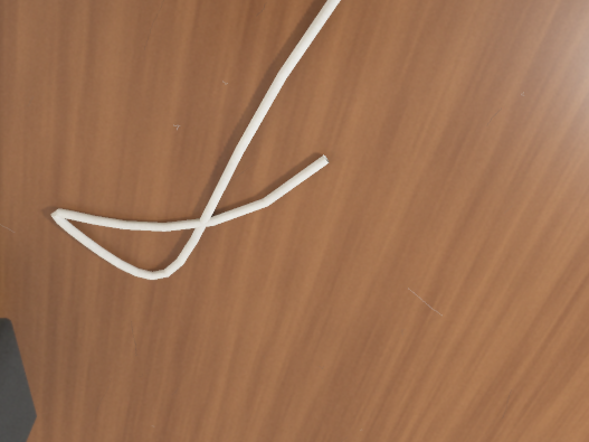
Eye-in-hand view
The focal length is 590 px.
Prompt: Which is at a greater distance from the camera, point column 5, row 104 or point column 543, row 217?
Response: point column 543, row 217

Prompt: How far away from the viewer does point column 241, row 339 sit?
Response: 239 mm

Prompt: Tell me how far into the scene point column 66, row 261 sits, measured from the camera.
Response: 217 mm

